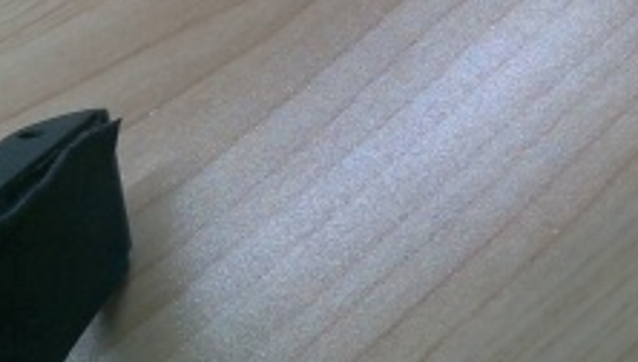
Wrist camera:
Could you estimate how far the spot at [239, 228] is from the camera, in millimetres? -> 101
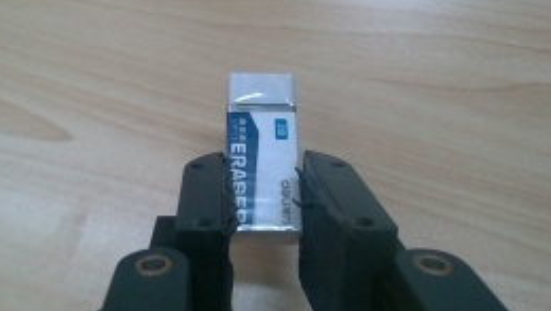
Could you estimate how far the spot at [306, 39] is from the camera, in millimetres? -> 164
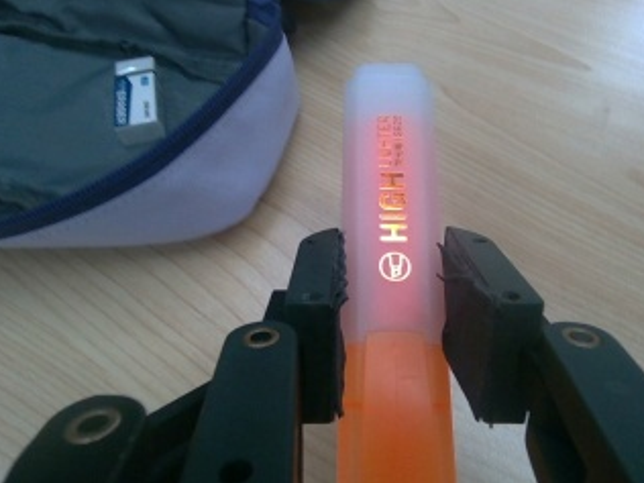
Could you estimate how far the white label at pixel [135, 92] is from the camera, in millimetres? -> 198
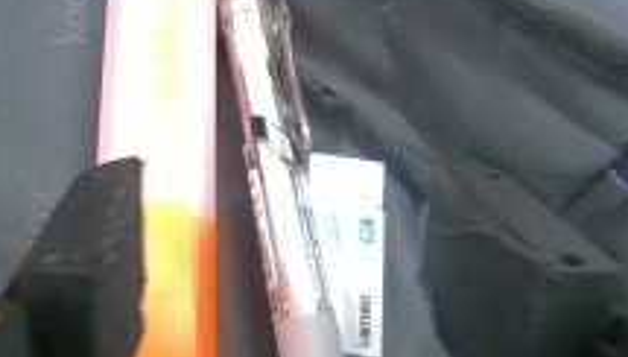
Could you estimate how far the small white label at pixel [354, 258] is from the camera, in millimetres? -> 133
